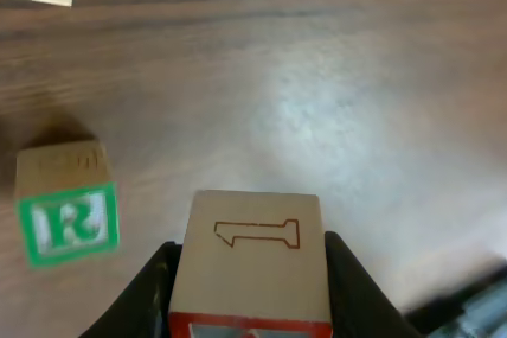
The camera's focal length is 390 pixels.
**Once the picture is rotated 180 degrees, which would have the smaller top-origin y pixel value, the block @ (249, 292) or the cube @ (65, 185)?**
the block

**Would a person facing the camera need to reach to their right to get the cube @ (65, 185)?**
yes

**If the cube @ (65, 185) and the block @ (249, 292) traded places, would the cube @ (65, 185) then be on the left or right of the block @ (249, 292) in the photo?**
right

